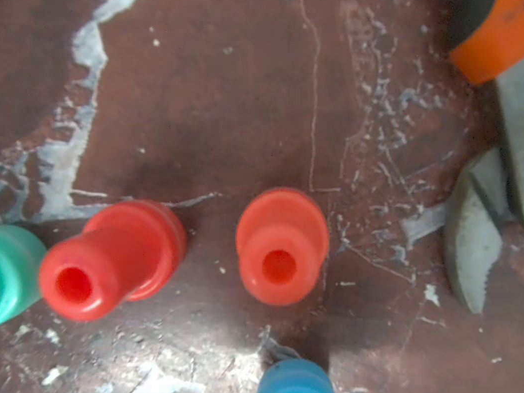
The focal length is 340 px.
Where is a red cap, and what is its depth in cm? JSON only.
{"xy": [114, 264], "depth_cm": 7.4}
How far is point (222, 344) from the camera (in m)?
0.118
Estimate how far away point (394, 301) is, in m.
0.115
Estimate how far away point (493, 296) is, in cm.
11.5
